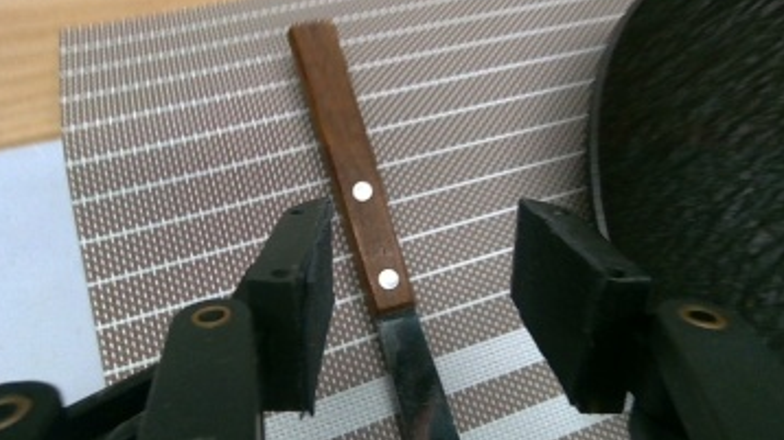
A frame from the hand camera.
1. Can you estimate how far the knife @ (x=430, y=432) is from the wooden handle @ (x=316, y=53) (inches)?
4.8 inches
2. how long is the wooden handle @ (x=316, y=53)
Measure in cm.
9.8 centimeters
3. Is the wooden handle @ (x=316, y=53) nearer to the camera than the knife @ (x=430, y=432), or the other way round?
the knife
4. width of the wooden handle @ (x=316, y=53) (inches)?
0.6 inches
